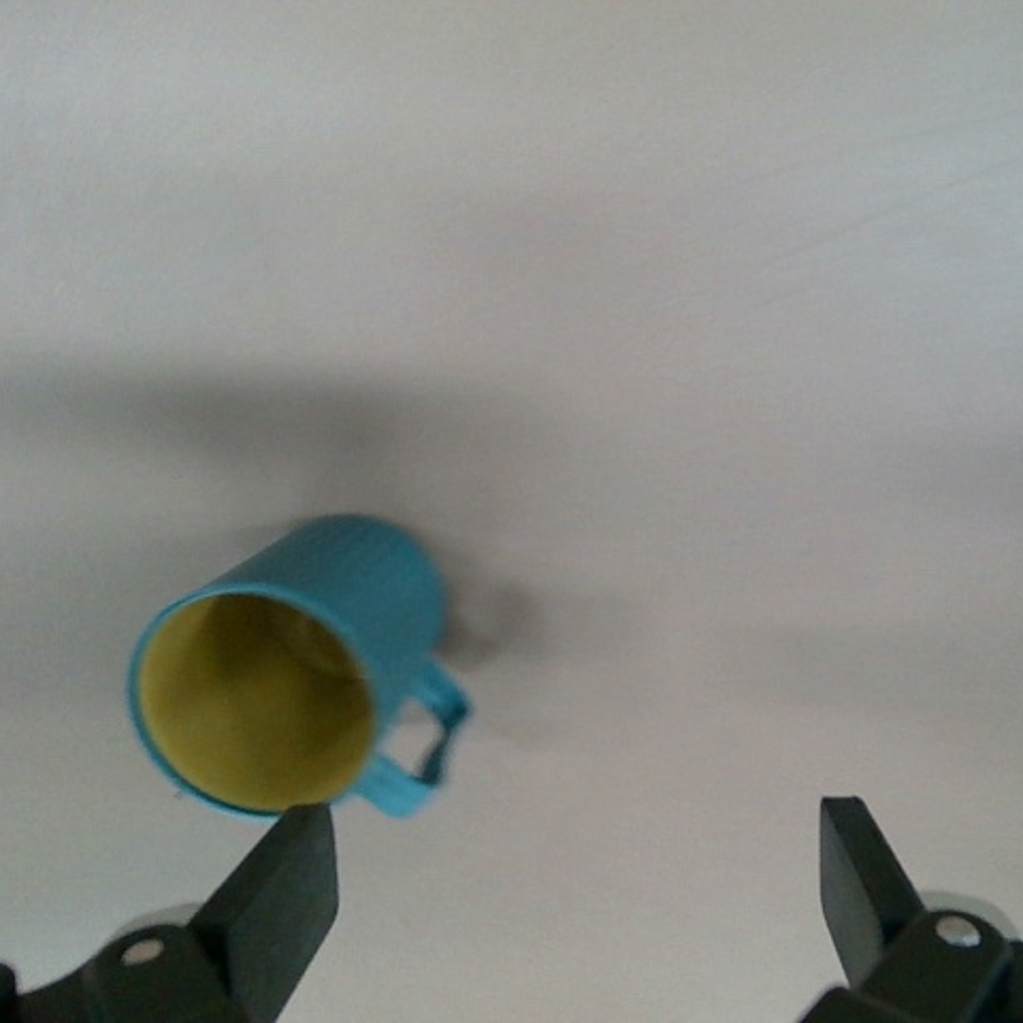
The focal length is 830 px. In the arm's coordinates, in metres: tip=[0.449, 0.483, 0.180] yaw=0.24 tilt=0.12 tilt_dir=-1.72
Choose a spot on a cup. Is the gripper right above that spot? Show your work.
Cup: pixel (271, 683)
Spot straight below the gripper: (623, 559)
Offset right in the image ≈ -0.133 m
Offset up in the image ≈ -0.038 m
Image right, in the arm's axes = (cos(yaw), sin(yaw)) = (cos(0.24), sin(0.24)) = (0.971, 0.238)
Image up, in the arm's axes = (-sin(yaw), cos(yaw)) = (-0.238, 0.971)
Move = offset right × image right + offset up × image up = -0.133 × (0.971, 0.238) + (-0.038) × (-0.238, 0.971) = (-0.120, -0.069) m
New position = tip + move = (0.449, 0.483) + (-0.120, -0.069) = (0.329, 0.414) m
Distance to move = √((-0.120)² + (-0.069)²) = 0.138 m
Lined up (within 0.02 m)? 0.138 ≥ 0.02, so no
